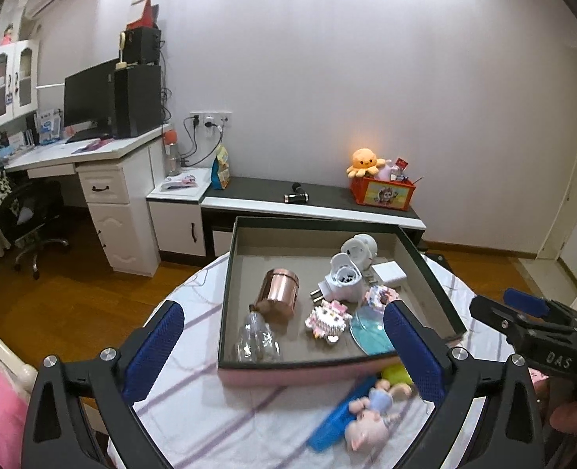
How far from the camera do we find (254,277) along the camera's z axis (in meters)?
0.335

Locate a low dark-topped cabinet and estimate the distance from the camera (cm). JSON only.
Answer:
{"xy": [318, 204], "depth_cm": 120.0}

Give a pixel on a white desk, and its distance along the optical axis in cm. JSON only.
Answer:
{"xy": [91, 155], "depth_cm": 75.0}

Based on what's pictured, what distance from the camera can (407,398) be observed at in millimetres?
201

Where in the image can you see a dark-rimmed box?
(223,296)

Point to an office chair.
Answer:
[32, 217]

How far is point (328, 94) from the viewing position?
3.707 ft

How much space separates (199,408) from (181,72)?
1448mm

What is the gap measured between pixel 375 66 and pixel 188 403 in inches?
58.25

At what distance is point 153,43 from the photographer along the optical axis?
2.583 ft

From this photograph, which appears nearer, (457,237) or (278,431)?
(278,431)

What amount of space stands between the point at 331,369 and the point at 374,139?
1341 mm

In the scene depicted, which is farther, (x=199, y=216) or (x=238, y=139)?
(x=238, y=139)

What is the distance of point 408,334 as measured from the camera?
0.083 metres

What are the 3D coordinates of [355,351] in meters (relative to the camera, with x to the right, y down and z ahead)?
(0.079, 0.136, 0.252)

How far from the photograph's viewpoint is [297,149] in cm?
130.8

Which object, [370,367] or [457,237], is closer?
[370,367]

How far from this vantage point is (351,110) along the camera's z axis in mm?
1175

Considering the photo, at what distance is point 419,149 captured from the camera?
1.280 metres

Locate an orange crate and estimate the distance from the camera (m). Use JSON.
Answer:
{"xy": [384, 193], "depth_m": 1.215}

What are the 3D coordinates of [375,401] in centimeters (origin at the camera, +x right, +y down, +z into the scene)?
(8.2, 15.5, 17.6)

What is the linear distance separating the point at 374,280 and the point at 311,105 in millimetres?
1125

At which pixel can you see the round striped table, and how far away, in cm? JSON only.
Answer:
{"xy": [216, 418], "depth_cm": 17.3}
